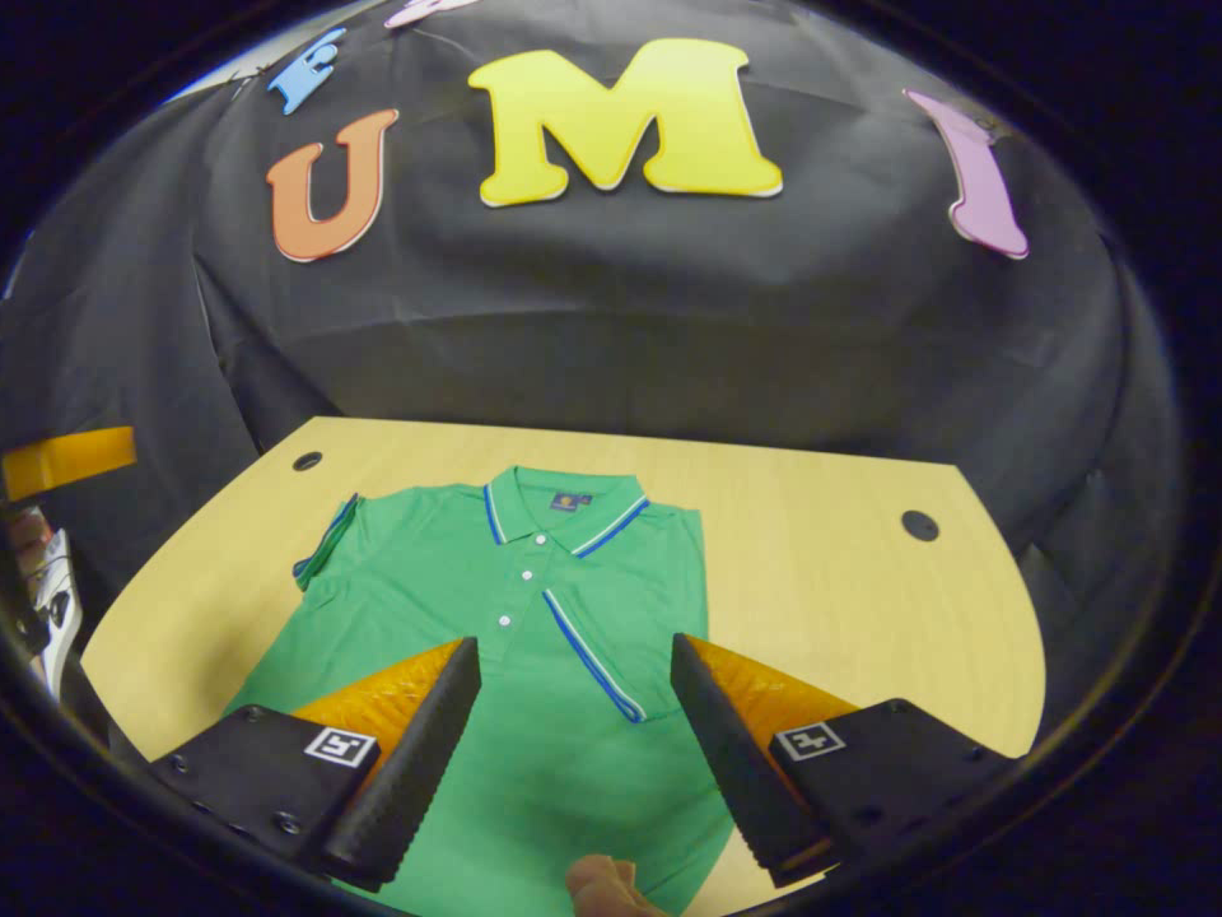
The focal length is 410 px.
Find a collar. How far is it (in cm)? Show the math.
Position in the image: (601, 517)
Endpoints: (485, 506), (632, 519)
Size in pixels = sqrt((632 - 485)^2 + (519 - 506)^2) = 148 px
True size ≈ 15.5 cm
Distance from the camera = focal length * true size / size in pixels = 410 * 15.5 / 148 = 42.9 cm
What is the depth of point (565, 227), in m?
0.386
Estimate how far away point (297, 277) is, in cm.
50.3
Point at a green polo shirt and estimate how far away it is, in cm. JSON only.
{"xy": [540, 562], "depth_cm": 36.3}
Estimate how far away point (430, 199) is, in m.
0.396
